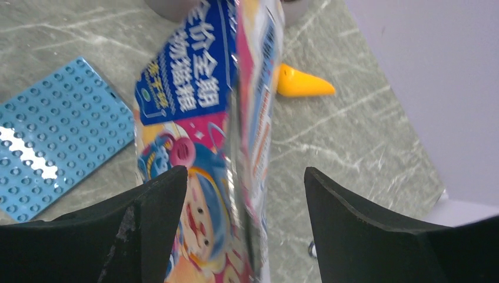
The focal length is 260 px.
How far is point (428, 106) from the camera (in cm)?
56.2
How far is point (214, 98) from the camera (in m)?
0.187
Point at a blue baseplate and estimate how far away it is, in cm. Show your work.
Position in the image: (66, 120)
Endpoints: (17, 95), (81, 180)
Apparent span = √((81 - 17)² + (180 - 95)²) = 106 px
Real span ≈ 12.9 cm
Distance = focal length × real span / apparent span = 260 × 12.9 / 106 = 31.6 cm
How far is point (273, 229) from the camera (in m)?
0.473
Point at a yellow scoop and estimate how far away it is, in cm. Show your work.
Position in the image: (298, 85)
Endpoints: (300, 97), (309, 74)
Apparent span = √((309 - 300)² + (97 - 74)²) = 25 px
Real span ≈ 4.1 cm
Distance = focal length × real span / apparent span = 260 × 4.1 / 25 = 42.6 cm
